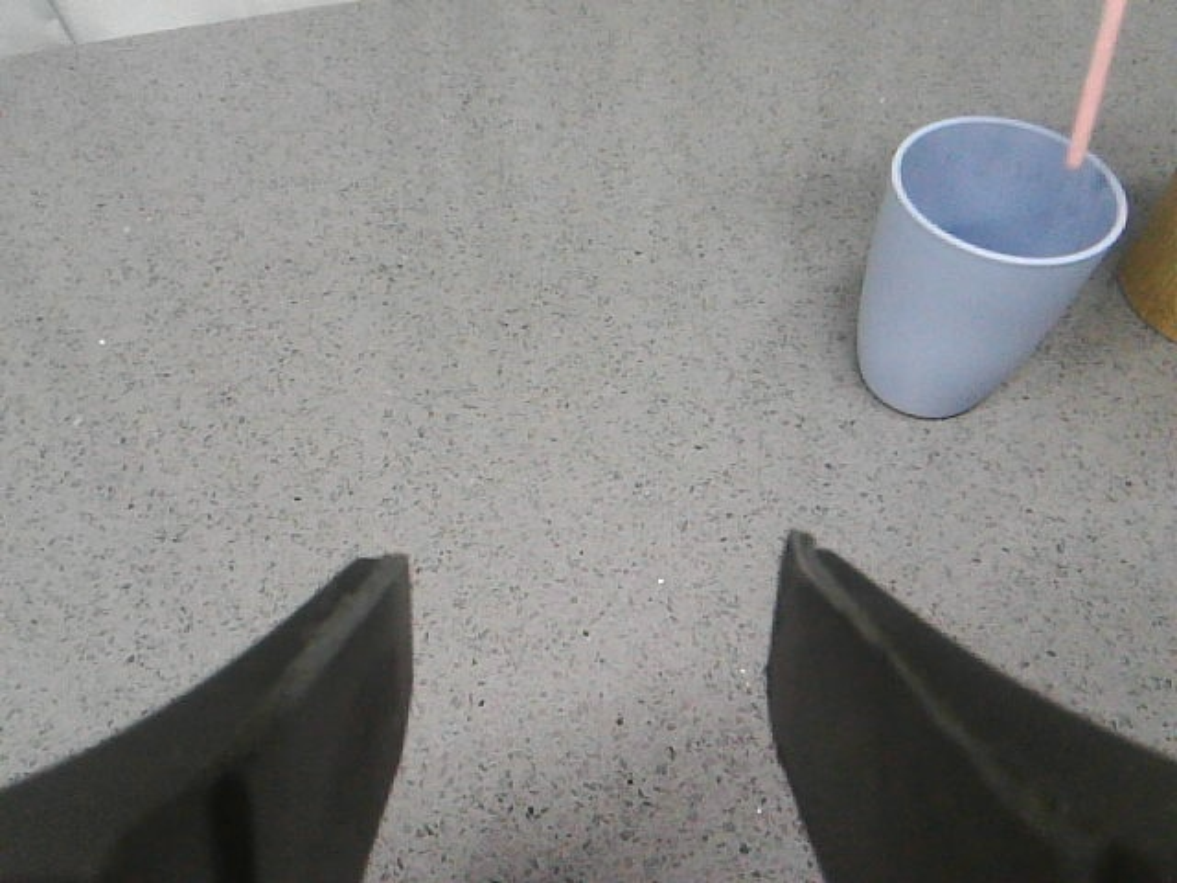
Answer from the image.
[request] check: width of the blue cup < 60 millimetres? Return a boolean.
[reply] False
[request] How far off is the blue cup from whoever took this picture, in millimetres? Leave out the unit.
[reply] 369
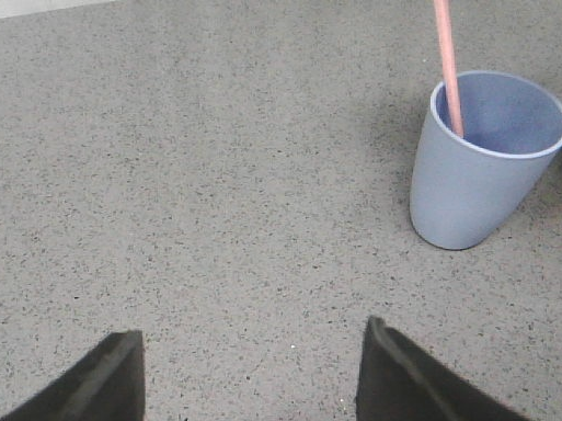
[request] How far off is the blue cup from whoever took this picture, in millimetres? Leave out the unit.
[reply] 318
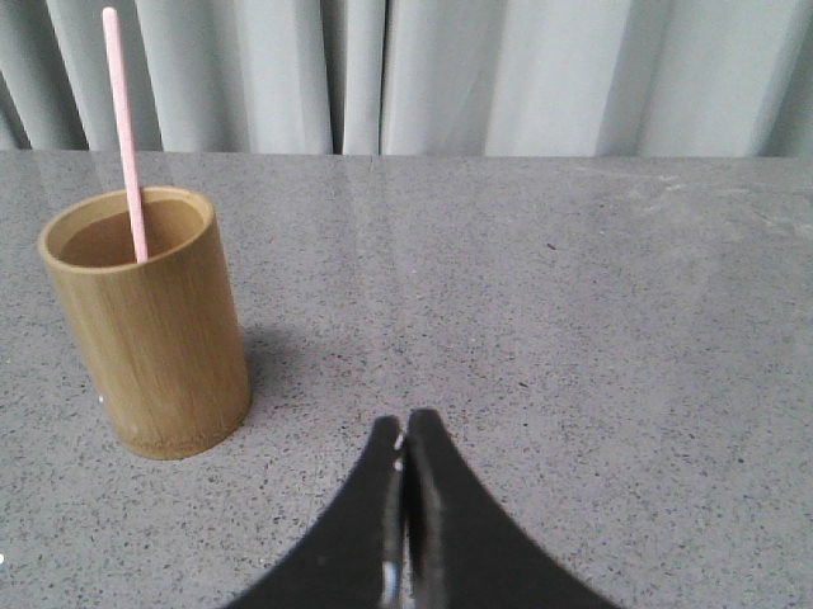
[request] How far off is the bamboo cup from whoever took this picture, in millimetres? Leave out the unit.
[reply] 293
